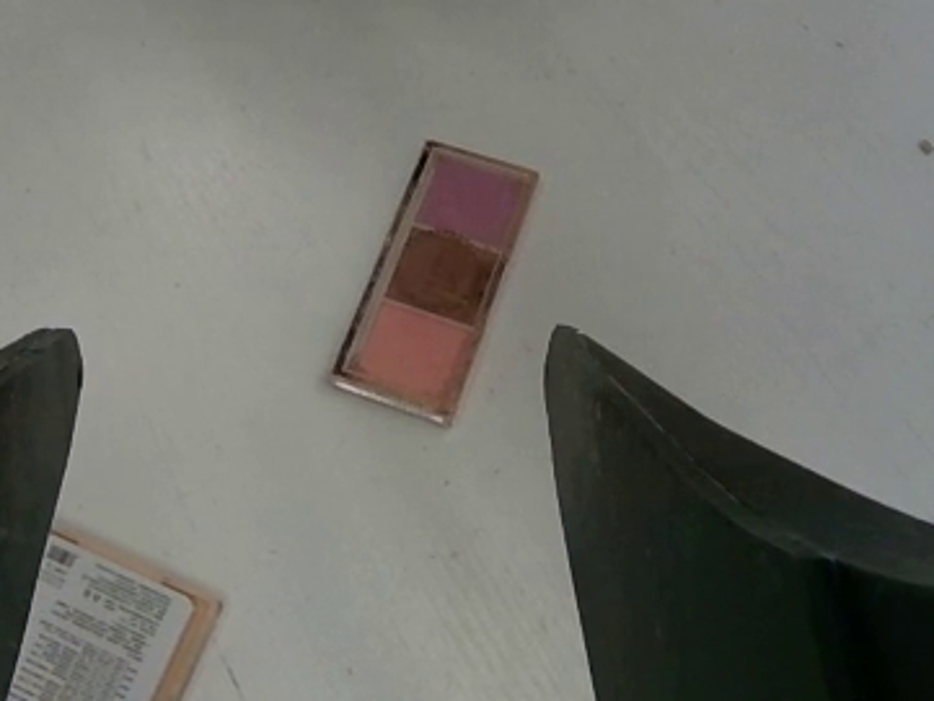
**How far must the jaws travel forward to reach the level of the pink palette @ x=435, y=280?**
approximately 14.5 cm

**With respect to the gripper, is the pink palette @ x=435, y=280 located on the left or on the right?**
right

